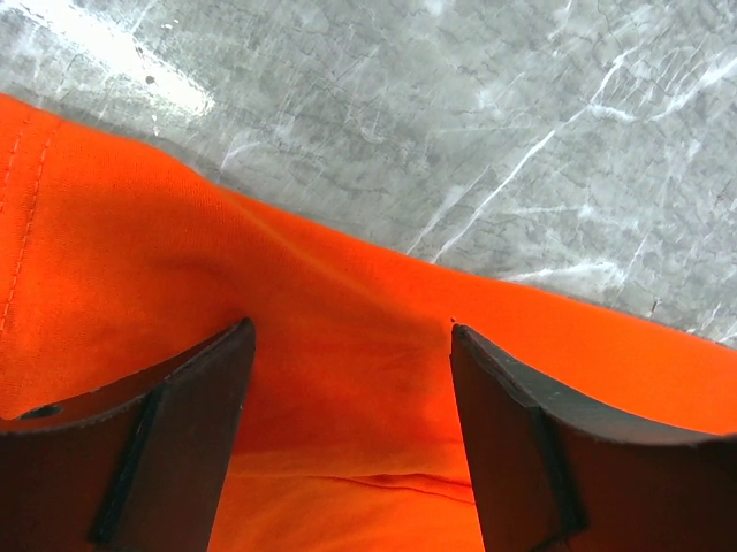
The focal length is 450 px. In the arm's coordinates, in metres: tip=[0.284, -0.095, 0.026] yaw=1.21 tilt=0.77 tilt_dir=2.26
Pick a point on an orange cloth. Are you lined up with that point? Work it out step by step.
Orange cloth: pixel (131, 259)
Going straight down, the gripper lands at: (334, 320)
Error right in the picture ~ -0.062 m
Error up in the picture ~ 0.027 m
Picture right, in the arm's axes = (cos(yaw), sin(yaw)) = (cos(1.21), sin(1.21)) = (0.353, 0.936)
Picture up, in the arm's axes = (-sin(yaw), cos(yaw)) = (-0.936, 0.353)
Move = error right * picture right + error up * picture up = -0.062 * (0.353, 0.936) + 0.027 * (-0.936, 0.353) = (-0.047, -0.049) m
Target = tip + move = (0.284, -0.095) + (-0.047, -0.049) = (0.237, -0.144) m
Length of the move = sqrt((-0.047)**2 + (-0.049)**2) = 0.068 m
Lined up (within 0.02 m)? 0.068 >= 0.02, so no
